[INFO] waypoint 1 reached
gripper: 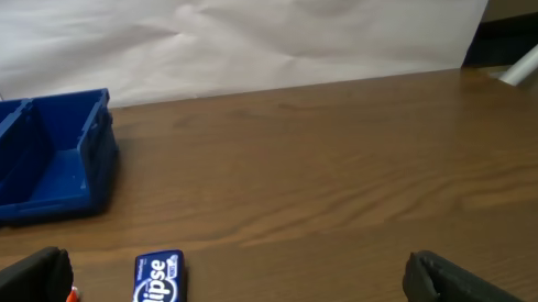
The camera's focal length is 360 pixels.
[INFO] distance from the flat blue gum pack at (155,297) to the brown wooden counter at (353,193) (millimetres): 224
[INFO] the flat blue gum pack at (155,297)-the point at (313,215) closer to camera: flat blue gum pack at (155,297)
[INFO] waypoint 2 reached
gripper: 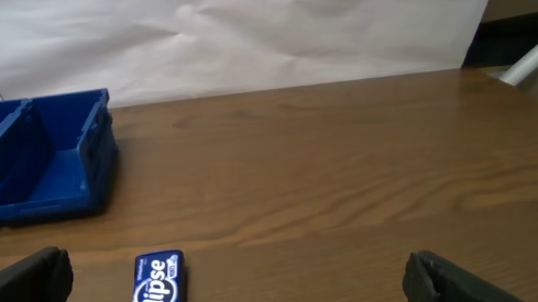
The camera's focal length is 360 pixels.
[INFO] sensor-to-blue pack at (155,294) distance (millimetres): 258
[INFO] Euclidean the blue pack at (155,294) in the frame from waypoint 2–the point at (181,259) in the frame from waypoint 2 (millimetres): 36
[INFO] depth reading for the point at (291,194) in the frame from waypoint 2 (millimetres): 389
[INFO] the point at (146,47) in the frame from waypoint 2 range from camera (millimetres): 542
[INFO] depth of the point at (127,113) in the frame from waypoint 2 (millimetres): 569
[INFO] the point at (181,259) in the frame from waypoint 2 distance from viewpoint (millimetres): 289
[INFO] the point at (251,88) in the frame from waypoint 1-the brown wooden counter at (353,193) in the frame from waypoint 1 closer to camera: brown wooden counter at (353,193) in the frame from waypoint 1
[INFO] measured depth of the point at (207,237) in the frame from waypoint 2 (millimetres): 337
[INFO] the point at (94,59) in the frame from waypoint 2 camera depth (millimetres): 534
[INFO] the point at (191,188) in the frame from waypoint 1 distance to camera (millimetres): 401
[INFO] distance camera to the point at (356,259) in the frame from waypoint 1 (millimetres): 315
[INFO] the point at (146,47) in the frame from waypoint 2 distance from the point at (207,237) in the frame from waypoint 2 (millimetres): 344
